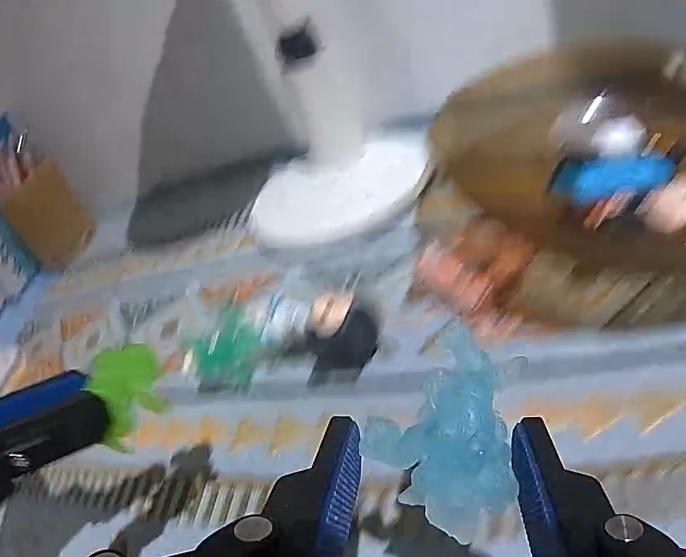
closer one? pixel column 91, row 227 / pixel column 130, row 272
pixel column 130, row 272
What's the z-distance of pixel column 392, row 365 from the camera? A rough figure will do.
27 cm
does pixel column 176, row 304 sit further than 20 cm away from the lens
Write 1 for yes and 0 for no.
1
Roughly how far is pixel column 130, row 272 from pixel column 207, row 410 in the actual scene? A rough figure will do.
24 cm
Tell me how far into the scene pixel column 285, row 382 sits, measured from the camera. A rough figure will do.
29 cm
